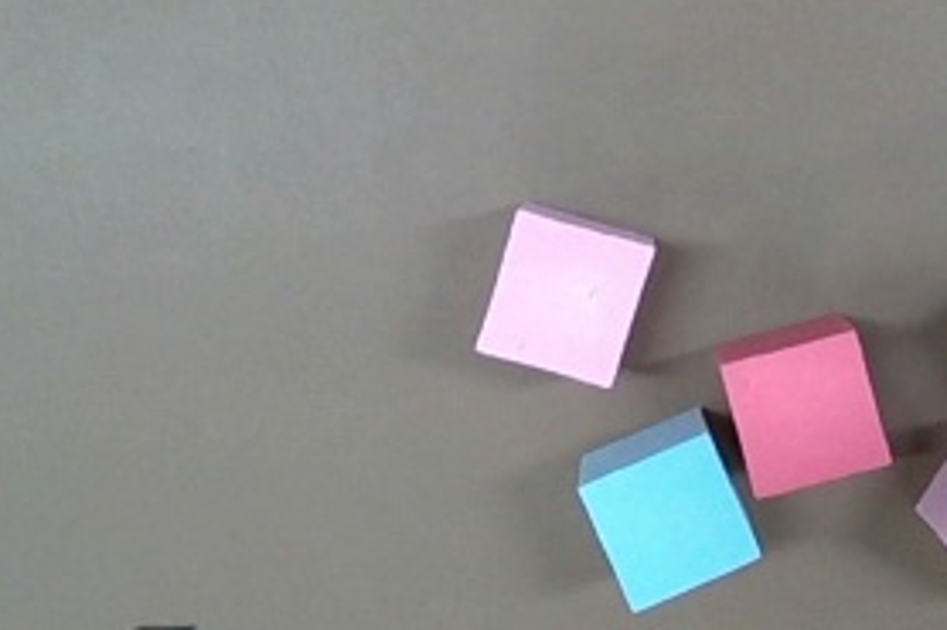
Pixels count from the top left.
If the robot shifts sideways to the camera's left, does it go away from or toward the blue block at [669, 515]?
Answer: Away from
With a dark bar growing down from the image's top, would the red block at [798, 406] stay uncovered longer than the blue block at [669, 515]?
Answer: No
